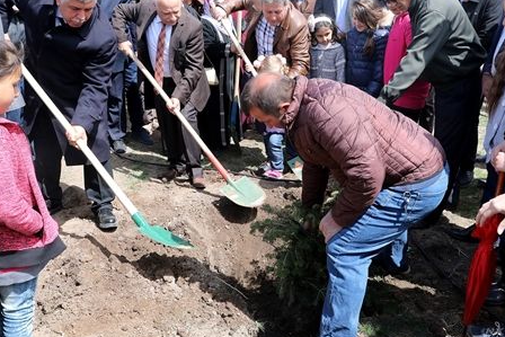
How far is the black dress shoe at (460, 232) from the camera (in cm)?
450.8
